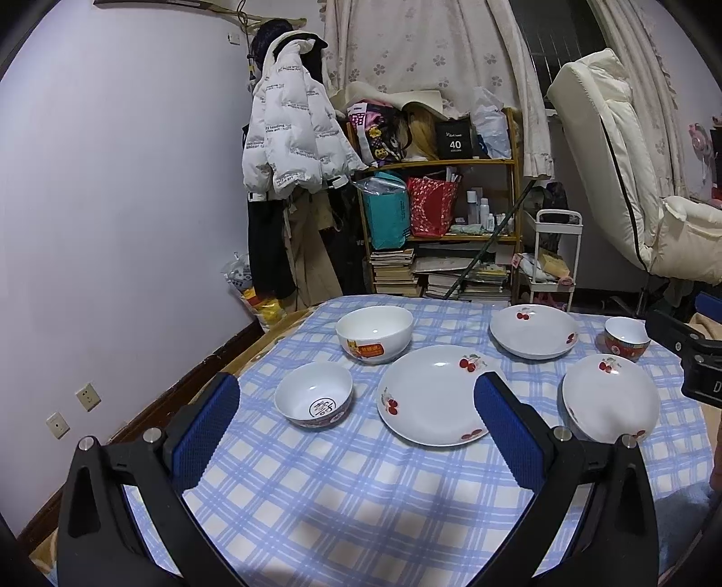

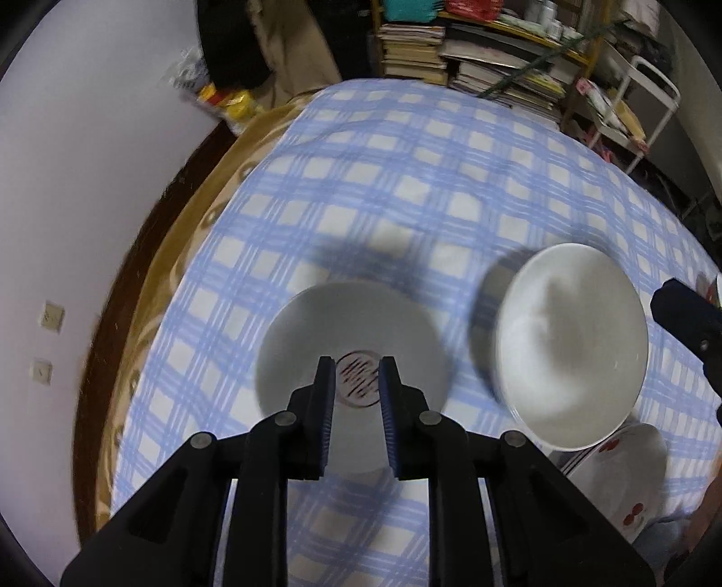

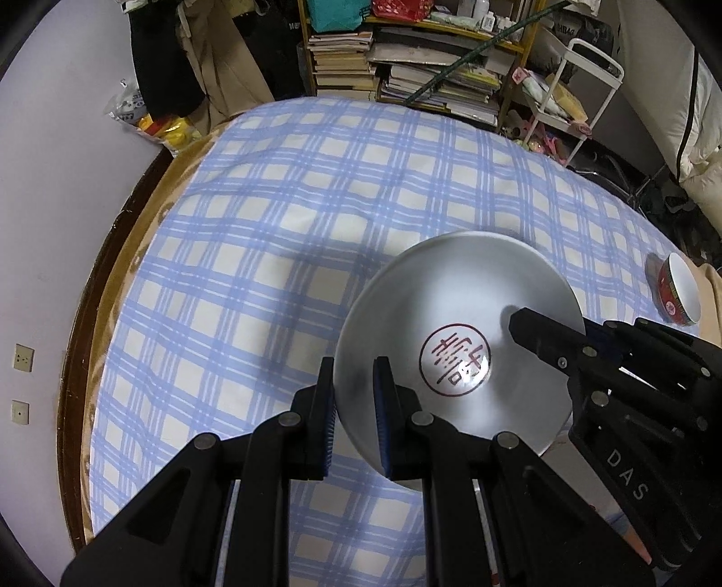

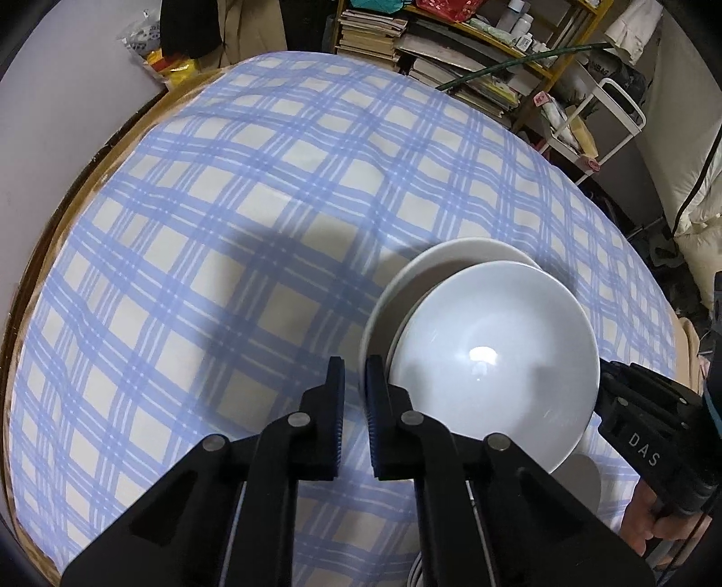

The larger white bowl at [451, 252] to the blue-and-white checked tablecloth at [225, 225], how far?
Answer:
My estimate is 14.2 cm.
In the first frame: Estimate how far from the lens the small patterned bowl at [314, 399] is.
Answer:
40.9 cm, roughly.
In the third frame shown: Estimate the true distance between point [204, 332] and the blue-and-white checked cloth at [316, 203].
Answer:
I'd say 16.0 cm.
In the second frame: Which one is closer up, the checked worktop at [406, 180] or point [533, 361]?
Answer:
Point [533, 361] is nearer.
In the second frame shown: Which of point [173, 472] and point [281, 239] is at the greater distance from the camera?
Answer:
Point [281, 239] is farther.
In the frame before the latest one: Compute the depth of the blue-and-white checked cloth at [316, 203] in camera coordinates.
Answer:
That's 25.8 cm.
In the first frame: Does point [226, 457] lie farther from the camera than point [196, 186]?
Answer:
no
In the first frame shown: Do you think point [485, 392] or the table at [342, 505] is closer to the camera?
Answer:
The nearer one is point [485, 392].
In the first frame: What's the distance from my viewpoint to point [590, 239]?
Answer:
104.5 cm from the camera.
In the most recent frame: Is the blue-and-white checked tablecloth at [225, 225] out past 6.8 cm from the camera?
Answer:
yes
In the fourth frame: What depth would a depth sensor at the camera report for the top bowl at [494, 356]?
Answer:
The camera is 14.3 cm from the top bowl at [494, 356].
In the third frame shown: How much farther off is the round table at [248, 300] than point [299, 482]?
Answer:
4.5 cm more distance.
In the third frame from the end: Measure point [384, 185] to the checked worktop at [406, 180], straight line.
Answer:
About 2.2 cm apart.
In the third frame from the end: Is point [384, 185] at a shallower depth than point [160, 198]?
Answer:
yes
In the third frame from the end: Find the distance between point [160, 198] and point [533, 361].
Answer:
Roughly 110.9 cm in a straight line.
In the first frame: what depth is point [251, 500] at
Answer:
Around 25.0 cm.
